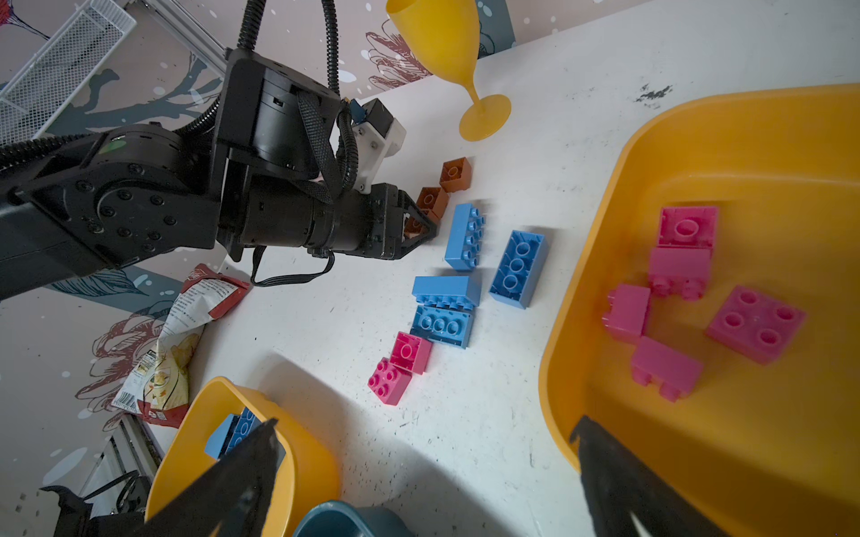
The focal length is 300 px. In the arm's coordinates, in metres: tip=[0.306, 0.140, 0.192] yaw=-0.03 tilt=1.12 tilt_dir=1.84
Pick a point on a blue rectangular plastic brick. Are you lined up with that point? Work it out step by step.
Blue rectangular plastic brick: at (512, 289)
Where the gripper would land if it went straight down: (551, 453)
Error right in the image ≈ -0.003 m
Error up in the image ≈ 0.118 m
Image right, in the arm's axes = (cos(yaw), sin(yaw)) = (cos(-0.03), sin(-0.03)) = (1.000, -0.030)
Image up, in the arm's axes = (-sin(yaw), cos(yaw)) = (0.030, 1.000)
Move = error right × image right + error up × image up = -0.003 × (1.000, -0.030) + 0.118 × (0.030, 1.000) = (0.001, 0.118) m
Target = tip + move = (0.306, 0.140) + (0.001, 0.118) = (0.307, 0.258) m
Distance to move = √(0.001² + 0.118²) = 0.118 m
Lined up (within 0.02 m)? 0.118 ≥ 0.02, so no
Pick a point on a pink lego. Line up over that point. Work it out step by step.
Pink lego: at (658, 362)
Where the gripper would land if it went straight down: (551, 453)
Error right in the image ≈ 0.082 m
Error up in the image ≈ 0.042 m
Image right, in the arm's axes = (cos(yaw), sin(yaw)) = (cos(-0.03), sin(-0.03)) = (1.000, -0.030)
Image up, in the arm's axes = (-sin(yaw), cos(yaw)) = (0.030, 1.000)
Move = error right × image right + error up × image up = 0.082 × (1.000, -0.030) + 0.042 × (0.030, 1.000) = (0.083, 0.040) m
Target = tip + move = (0.306, 0.140) + (0.083, 0.040) = (0.389, 0.180) m
Distance to move = √(0.083² + 0.040²) = 0.092 m
Lined up already (within 0.02 m)? 0.092 ≥ 0.02, so no
